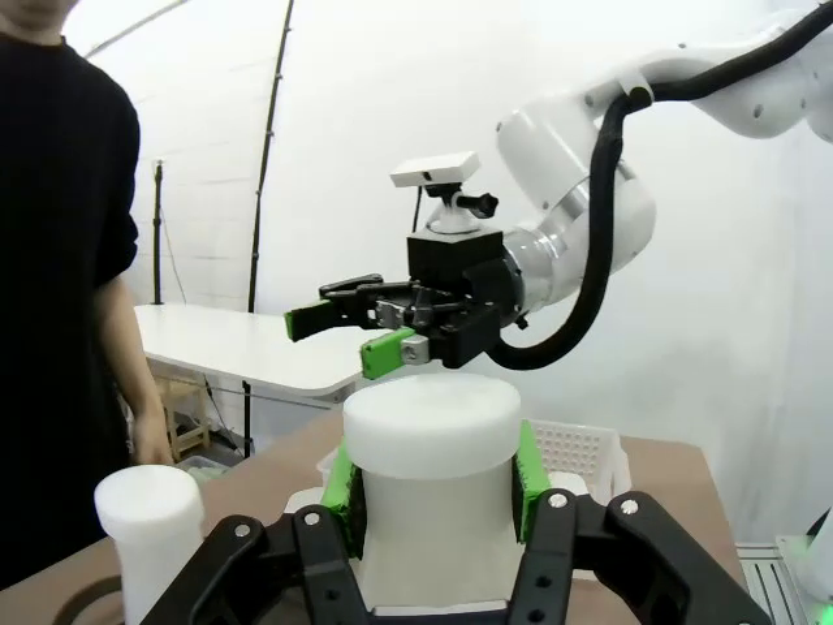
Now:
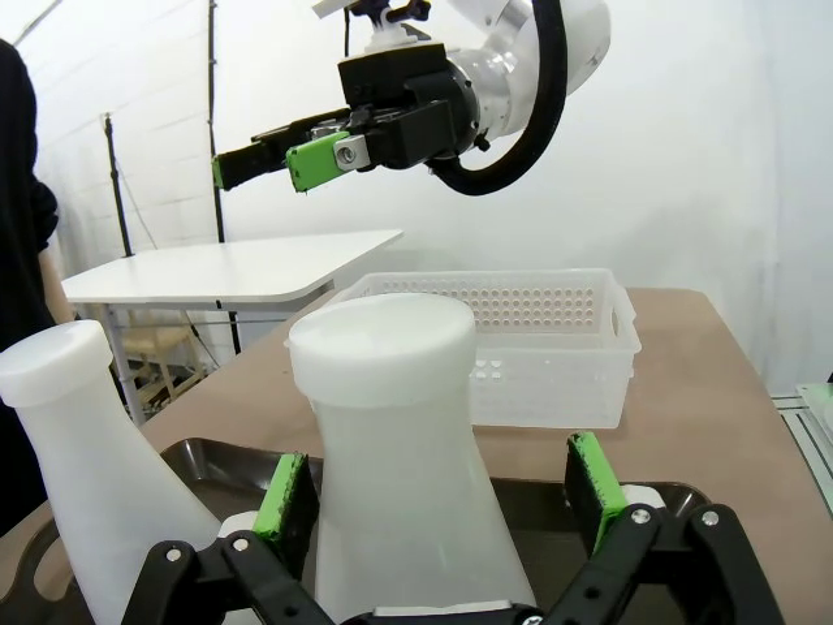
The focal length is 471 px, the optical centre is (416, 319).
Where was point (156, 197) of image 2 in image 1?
[193, 249]
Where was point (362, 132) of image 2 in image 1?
[426, 332]
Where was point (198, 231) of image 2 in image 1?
[229, 291]
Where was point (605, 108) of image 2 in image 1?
hidden
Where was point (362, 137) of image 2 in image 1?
[426, 340]
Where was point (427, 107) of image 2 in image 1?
[483, 313]
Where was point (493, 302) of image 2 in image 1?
hidden
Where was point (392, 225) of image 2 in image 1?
hidden
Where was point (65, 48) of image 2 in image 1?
[130, 79]
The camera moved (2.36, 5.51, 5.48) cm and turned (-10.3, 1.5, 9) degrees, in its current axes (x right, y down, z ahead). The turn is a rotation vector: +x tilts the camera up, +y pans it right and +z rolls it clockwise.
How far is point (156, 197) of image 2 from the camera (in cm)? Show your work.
Match in image 1: (193, 249)
Lens distortion: too large to triangulate
Depth: about 213.6 cm
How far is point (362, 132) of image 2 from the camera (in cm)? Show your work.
Match in image 1: (426, 332)
Lens distortion: too large to triangulate
Depth: about 23.8 cm
